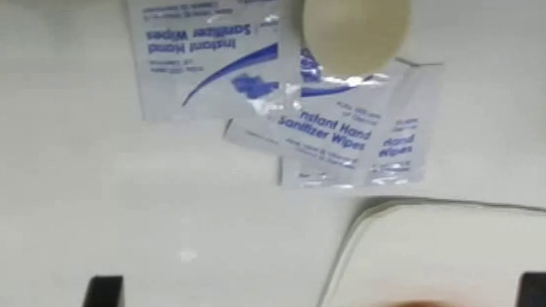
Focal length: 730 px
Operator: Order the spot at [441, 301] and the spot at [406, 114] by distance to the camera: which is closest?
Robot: the spot at [406, 114]
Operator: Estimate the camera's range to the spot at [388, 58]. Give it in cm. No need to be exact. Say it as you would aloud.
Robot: twenty-five centimetres
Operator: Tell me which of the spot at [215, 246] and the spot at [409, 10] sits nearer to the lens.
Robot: the spot at [409, 10]
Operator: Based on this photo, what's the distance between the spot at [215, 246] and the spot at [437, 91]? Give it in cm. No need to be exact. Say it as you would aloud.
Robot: eleven centimetres
